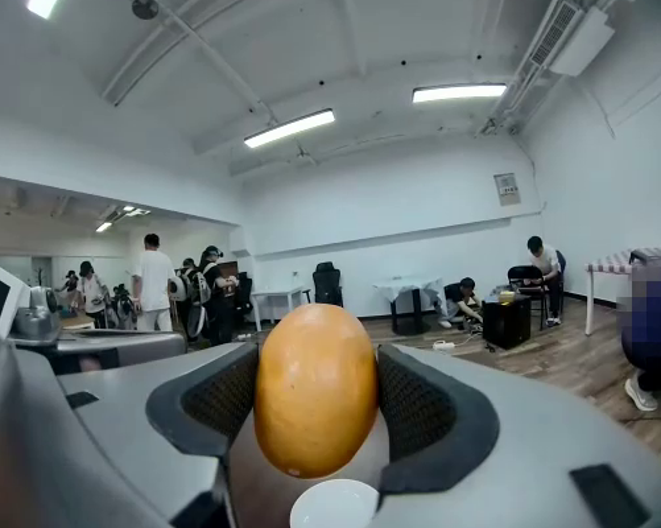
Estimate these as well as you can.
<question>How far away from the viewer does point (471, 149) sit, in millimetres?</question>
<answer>Point (471, 149) sits about 2951 mm away.</answer>
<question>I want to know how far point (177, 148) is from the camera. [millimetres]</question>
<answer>That's 2424 mm.</answer>
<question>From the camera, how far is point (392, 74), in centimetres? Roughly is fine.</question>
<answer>Somewhere near 198 cm.</answer>
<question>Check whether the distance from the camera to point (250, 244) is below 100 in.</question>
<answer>no</answer>
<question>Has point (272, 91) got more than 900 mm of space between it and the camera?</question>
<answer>yes</answer>
